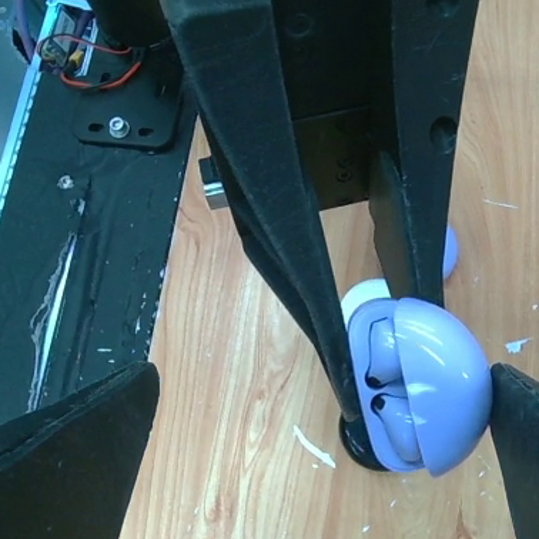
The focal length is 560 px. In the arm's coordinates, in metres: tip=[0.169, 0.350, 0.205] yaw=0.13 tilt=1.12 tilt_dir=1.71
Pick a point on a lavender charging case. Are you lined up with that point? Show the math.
Lavender charging case: pixel (422, 370)
Where the gripper would land if it went straight down: (335, 417)
Error right in the image ≈ 0.026 m
Error up in the image ≈ 0.001 m
Image right, in the arm's axes = (cos(yaw), sin(yaw)) = (cos(0.13), sin(0.13)) = (0.992, 0.130)
Image up, in the arm's axes = (-sin(yaw), cos(yaw)) = (-0.130, 0.992)
Move = error right × image right + error up × image up = 0.026 × (0.992, 0.130) + 0.001 × (-0.130, 0.992) = (0.026, 0.004) m
Target = tip + move = (0.169, 0.350) + (0.026, 0.004) = (0.195, 0.354) m
Distance to move = √(0.026² + 0.004²) = 0.026 m
Lined up (within 0.02 m)? 0.026 ≥ 0.02, so no
